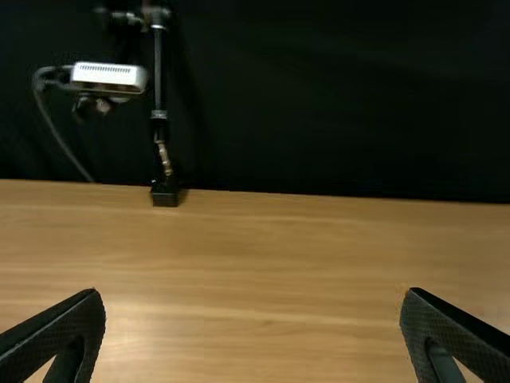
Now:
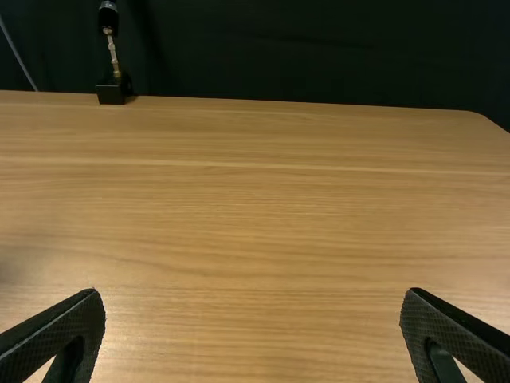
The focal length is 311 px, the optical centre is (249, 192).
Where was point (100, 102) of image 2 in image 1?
[154, 204]
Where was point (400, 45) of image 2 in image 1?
[473, 135]
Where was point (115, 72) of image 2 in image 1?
[167, 170]
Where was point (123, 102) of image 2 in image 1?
[175, 204]
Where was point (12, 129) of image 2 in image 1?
[80, 253]
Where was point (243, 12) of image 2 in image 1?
[297, 100]
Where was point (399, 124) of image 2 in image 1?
[463, 237]
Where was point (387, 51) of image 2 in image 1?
[456, 140]
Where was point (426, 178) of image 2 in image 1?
hidden
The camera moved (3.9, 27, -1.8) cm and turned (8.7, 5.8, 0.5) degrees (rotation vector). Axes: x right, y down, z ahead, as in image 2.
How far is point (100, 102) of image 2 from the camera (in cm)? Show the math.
Match in image 1: (154, 204)
Lens distortion: small
With the camera's turn undone = (154, 204) rotated by (-8.7, -5.8, -0.5) degrees = (117, 254)
Disparity in y = 254 − 102 = 152 px
Pixels from centre = 254 − 192 = 62 px
Depth = (focal length × move down − pixels from centre × move ahead) / disparity = (311 × 27 − 62 × (-1.8)) / 152 = (8397 − (-111.6)) / 152 = 8508.6 / 152 = 56.0 cm
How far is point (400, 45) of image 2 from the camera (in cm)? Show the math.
Match in image 1: (473, 135)
Lens distortion: small
With the camera's turn undone = (473, 135) rotated by (-8.7, -5.8, -0.5) degrees = (425, 183)
Disparity in y = 183 − 45 = 138 px
Pixels from centre = 183 − 192 = -9 px
Depth = (focal length × move down − pixels from centre × move ahead) / disparity = (311 × 27 − (-9) × (-1.8)) / 138 = (8397 − 16.2) / 138 = 8380.8 / 138 = 60.7 cm
